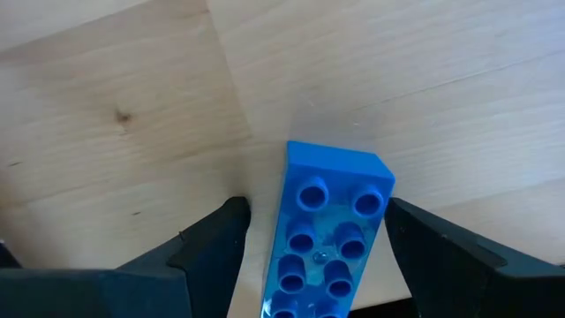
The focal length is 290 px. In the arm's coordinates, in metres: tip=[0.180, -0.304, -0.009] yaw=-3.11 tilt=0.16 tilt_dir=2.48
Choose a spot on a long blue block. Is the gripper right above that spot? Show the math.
Long blue block: at (328, 238)
Going straight down, the gripper lands at: (311, 212)
Offset right in the picture ≈ 0.002 m
Offset up in the picture ≈ 0.002 m
Picture right, in the arm's axes = (cos(yaw), sin(yaw)) = (cos(-3.11), sin(-3.11)) = (-1.000, -0.032)
Picture up, in the arm's axes = (-sin(yaw), cos(yaw)) = (0.032, -1.000)
Move = offset right × picture right + offset up × picture up = 0.002 × (-1.000, -0.032) + 0.002 × (0.032, -1.000) = (-0.002, -0.002) m
Goal = tip + move = (0.180, -0.304) + (-0.002, -0.002) = (0.178, -0.306) m
Length of the move = √((-0.002)² + (-0.002)²) = 0.003 m
Lined up (within 0.02 m)? 0.003 < 0.02, so yes
